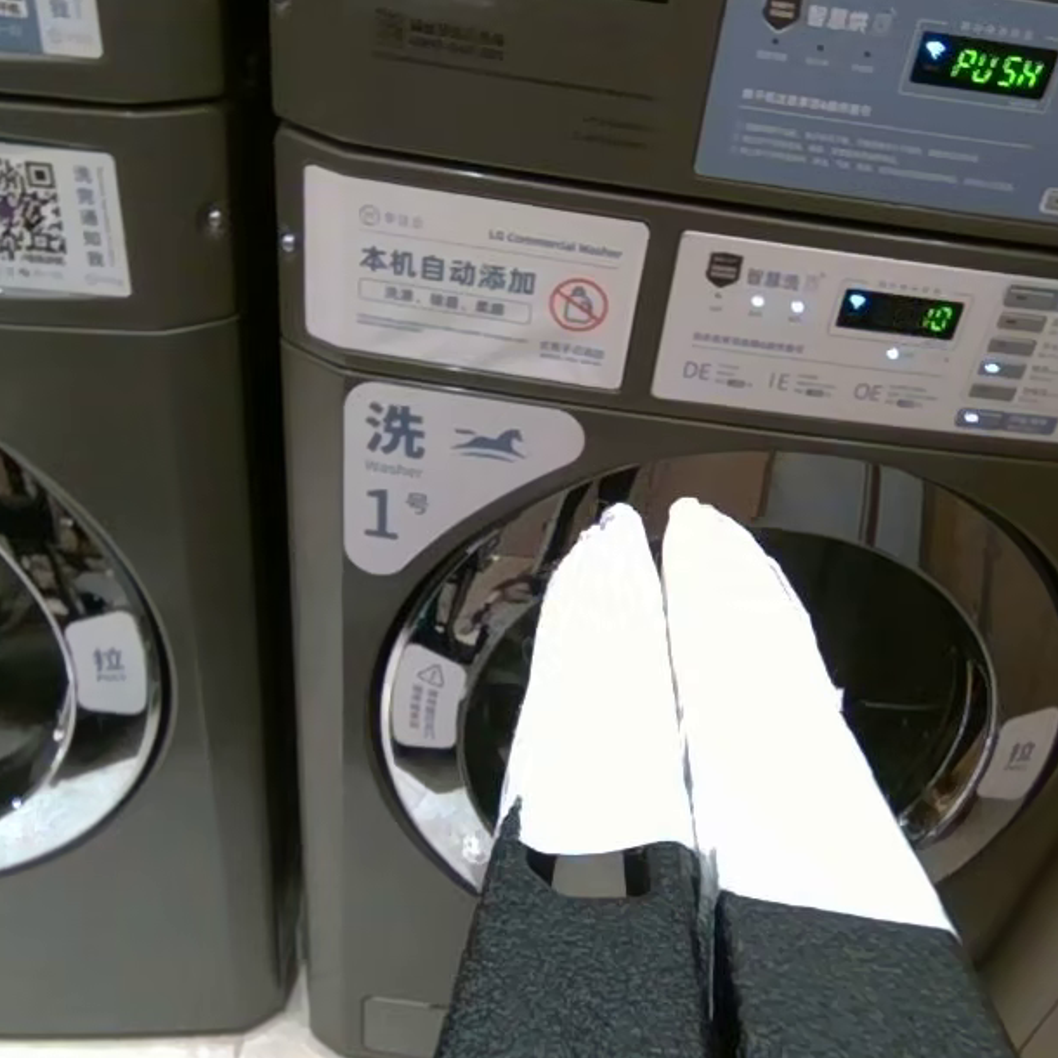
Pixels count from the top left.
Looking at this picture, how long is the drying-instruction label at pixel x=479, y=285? 18.8 cm
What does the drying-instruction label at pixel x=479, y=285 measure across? 10.0 cm
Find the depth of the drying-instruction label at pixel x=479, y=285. 63.6 cm
